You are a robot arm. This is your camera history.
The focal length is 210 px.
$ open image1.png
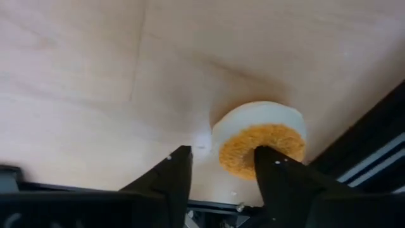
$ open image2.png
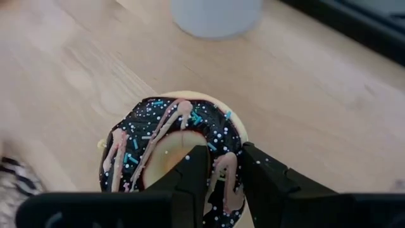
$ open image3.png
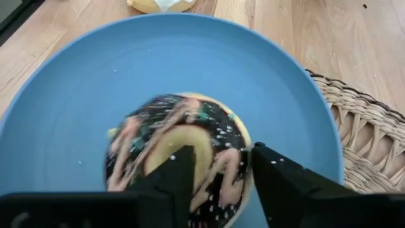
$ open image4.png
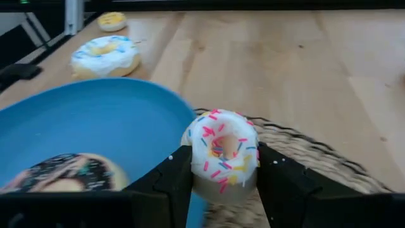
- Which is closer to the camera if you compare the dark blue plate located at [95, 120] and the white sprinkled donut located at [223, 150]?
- the white sprinkled donut
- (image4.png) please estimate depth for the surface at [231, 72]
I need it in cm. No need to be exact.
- about 26cm
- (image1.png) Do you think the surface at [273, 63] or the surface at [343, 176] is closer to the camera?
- the surface at [273, 63]
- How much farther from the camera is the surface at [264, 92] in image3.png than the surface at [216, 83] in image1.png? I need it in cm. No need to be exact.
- 6cm
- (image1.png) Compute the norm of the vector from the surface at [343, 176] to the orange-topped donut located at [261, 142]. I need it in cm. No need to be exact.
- about 8cm
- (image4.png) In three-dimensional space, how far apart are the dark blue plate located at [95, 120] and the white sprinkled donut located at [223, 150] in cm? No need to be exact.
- about 14cm
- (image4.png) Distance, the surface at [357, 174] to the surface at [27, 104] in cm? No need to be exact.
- about 28cm
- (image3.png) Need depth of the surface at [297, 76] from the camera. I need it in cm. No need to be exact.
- about 15cm
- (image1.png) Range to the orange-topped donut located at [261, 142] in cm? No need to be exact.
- about 10cm
